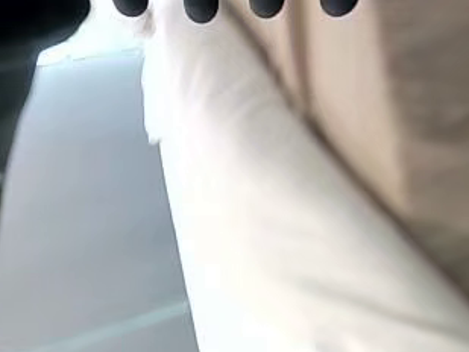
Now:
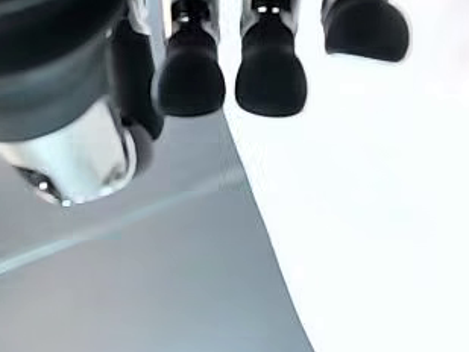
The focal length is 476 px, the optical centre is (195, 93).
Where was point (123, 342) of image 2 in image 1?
out of view
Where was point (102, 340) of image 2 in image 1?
out of view
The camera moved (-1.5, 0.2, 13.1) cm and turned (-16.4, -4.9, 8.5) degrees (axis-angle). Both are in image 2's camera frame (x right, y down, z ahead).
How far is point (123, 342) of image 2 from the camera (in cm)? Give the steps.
In image 1: out of view, so can't triangulate
Depth by eye ≈ 104.9 cm
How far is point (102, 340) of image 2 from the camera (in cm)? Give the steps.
In image 1: out of view, so can't triangulate
Depth by eye ≈ 104.6 cm
